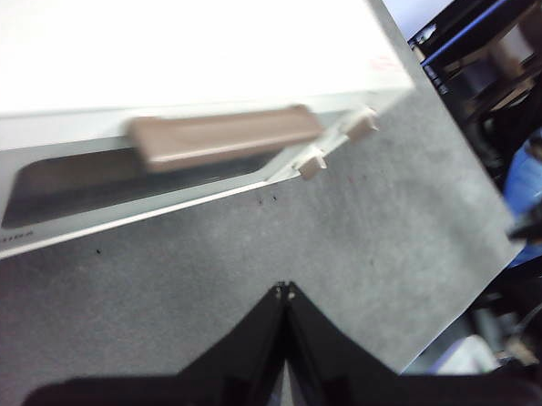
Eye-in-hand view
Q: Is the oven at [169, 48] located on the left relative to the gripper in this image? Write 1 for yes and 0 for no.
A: 1
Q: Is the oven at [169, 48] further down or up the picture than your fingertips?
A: up
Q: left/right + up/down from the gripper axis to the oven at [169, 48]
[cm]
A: 6.0 to the left, then 7.5 up
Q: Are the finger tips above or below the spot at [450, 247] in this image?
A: below
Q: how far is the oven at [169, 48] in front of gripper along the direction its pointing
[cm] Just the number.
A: 12.5
